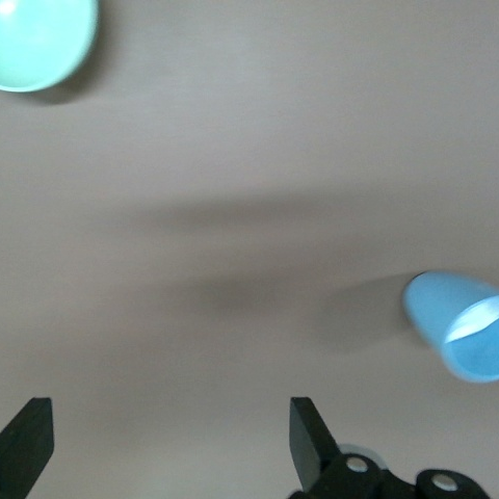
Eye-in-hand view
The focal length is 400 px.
Q1. What is the lateral distance, with direction, from the gripper tips to the green bowl at <9, 43>?
[1] left by 0.162 m [2] right by 0.162 m
A1. [1]

Q2. on the wrist cam picture how far up or down is the green bowl at <9, 43> from where the fingers aim
[1] down by 0.237 m [2] up by 0.237 m
A2. [2]

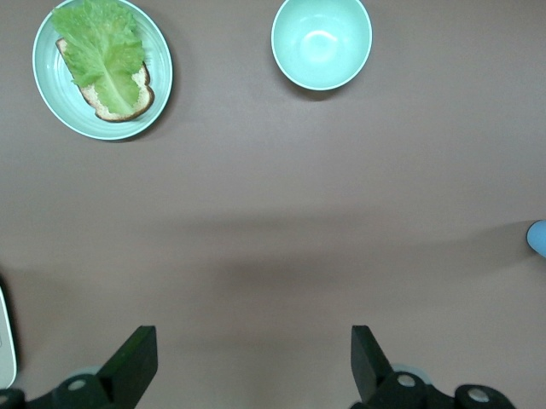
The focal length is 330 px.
Q3. What is the lateral distance, with direction, from the gripper tips to the green bowl at <322, 43>?
[1] right by 0.078 m [2] left by 0.078 m
A3. [1]

Q4. on the wrist cam picture how far up or down is the green bowl at <322, 43> from where the fingers aim
[1] down by 0.276 m [2] up by 0.276 m
A4. [2]

